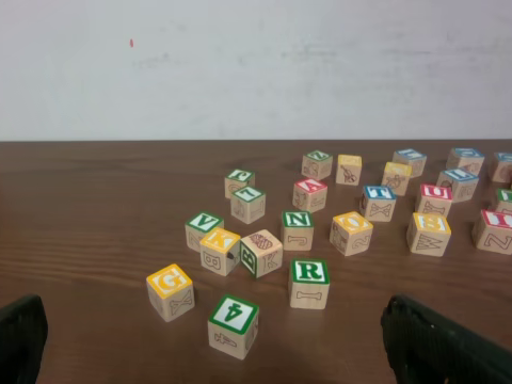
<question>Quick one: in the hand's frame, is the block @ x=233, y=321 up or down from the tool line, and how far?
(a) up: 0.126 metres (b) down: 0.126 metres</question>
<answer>b</answer>
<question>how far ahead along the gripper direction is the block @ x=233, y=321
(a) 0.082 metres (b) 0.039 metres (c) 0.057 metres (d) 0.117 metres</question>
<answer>d</answer>
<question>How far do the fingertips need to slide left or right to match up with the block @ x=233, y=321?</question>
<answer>Right: 0.017 metres.</answer>
